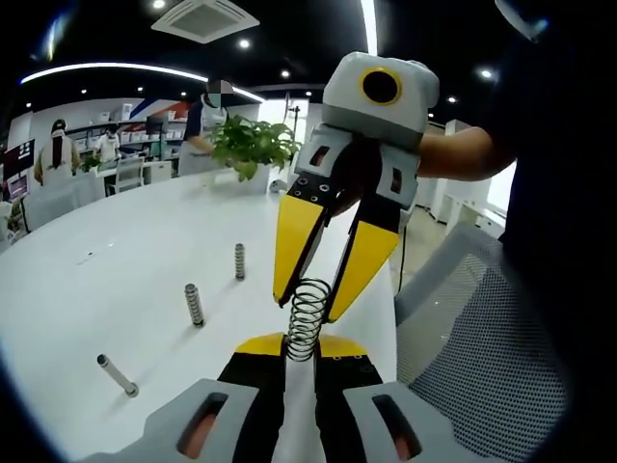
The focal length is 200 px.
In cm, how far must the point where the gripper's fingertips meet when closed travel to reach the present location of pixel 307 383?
9.0

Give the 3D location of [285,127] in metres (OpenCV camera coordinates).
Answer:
(-0.083, -0.462, 0.756)

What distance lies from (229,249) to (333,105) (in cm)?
32.4

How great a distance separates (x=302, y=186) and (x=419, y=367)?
0.242 metres

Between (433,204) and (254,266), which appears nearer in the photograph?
(254,266)

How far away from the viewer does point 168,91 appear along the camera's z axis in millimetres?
3080

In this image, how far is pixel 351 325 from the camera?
0.236m

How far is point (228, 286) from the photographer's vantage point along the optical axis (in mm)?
275

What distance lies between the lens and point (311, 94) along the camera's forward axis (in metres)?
4.316

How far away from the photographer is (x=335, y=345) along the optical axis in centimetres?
8.8

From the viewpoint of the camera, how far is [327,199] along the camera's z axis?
3.93 inches

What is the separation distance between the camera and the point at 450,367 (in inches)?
5.54

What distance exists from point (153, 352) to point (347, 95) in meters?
0.293

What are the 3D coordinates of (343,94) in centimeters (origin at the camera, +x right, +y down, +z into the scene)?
(2.6, -9.9, 11.2)

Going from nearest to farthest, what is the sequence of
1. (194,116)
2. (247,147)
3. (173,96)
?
(247,147), (194,116), (173,96)

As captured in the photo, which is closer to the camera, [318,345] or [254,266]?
[318,345]

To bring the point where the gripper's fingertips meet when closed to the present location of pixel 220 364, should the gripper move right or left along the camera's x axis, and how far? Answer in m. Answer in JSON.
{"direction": "left", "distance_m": 0.089}

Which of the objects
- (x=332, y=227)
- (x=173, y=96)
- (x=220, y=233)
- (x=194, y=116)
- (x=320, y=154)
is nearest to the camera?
(x=320, y=154)

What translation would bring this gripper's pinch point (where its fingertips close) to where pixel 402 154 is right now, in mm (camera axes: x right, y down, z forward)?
(66, -119, 11)

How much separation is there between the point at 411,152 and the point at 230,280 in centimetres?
28.2

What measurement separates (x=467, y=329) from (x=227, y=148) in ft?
2.847

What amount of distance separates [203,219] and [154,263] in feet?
0.749

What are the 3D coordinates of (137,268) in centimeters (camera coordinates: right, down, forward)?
(-29.5, 5.2, 26.5)

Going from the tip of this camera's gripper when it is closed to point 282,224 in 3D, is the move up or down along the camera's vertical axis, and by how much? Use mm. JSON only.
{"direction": "up", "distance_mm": 65}

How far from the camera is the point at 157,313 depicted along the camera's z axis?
0.198m

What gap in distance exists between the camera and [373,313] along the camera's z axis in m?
0.261
